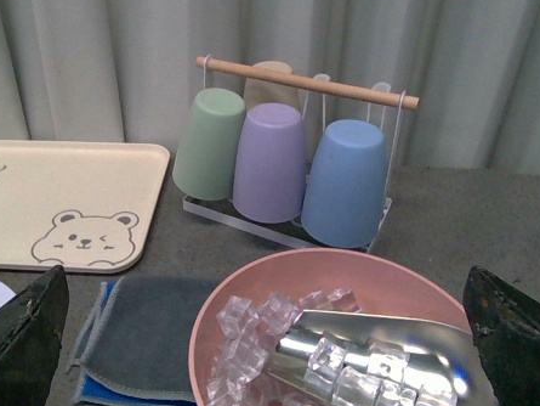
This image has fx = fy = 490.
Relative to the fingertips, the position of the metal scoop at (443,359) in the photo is lower.
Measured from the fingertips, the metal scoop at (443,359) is 265 mm away.
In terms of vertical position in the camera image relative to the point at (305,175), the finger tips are further down.
